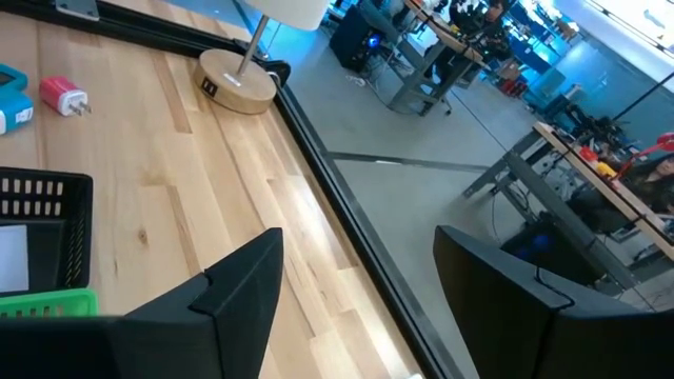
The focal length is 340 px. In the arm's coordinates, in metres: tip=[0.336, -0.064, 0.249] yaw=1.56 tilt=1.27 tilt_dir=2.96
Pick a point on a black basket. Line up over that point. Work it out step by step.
Black basket: at (45, 196)
Going straight down, the gripper lands: below the image
Error right in the image ≈ -0.178 m
Error up in the image ≈ 0.150 m
Image right, in the arm's axes = (cos(yaw), sin(yaw)) = (cos(1.56), sin(1.56)) = (0.011, 1.000)
Image up, in the arm's axes = (-sin(yaw), cos(yaw)) = (-1.000, 0.011)
Move = error right × image right + error up × image up = -0.178 × (0.011, 1.000) + 0.150 × (-1.000, 0.011) = (-0.152, -0.176) m
Target = tip + move = (0.336, -0.064) + (-0.152, -0.176) = (0.184, -0.240) m
Distance to move = √((-0.152)² + (-0.176)²) = 0.233 m
Already lined up (within 0.02 m)? 0.233 ≥ 0.02, so no
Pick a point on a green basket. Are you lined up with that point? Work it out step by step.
Green basket: at (68, 303)
Going straight down, the gripper lands: below the image
Error right in the image ≈ -0.112 m
Error up in the image ≈ 0.060 m
Image right, in the arm's axes = (cos(yaw), sin(yaw)) = (cos(1.56), sin(1.56)) = (0.011, 1.000)
Image up, in the arm's axes = (-sin(yaw), cos(yaw)) = (-1.000, 0.011)
Move = error right × image right + error up × image up = -0.112 × (0.011, 1.000) + 0.060 × (-1.000, 0.011) = (-0.061, -0.111) m
Target = tip + move = (0.336, -0.064) + (-0.061, -0.111) = (0.275, -0.175) m
Distance to move = √((-0.061)² + (-0.111)²) = 0.127 m
Lined up (within 0.02 m)? 0.127 ≥ 0.02, so no
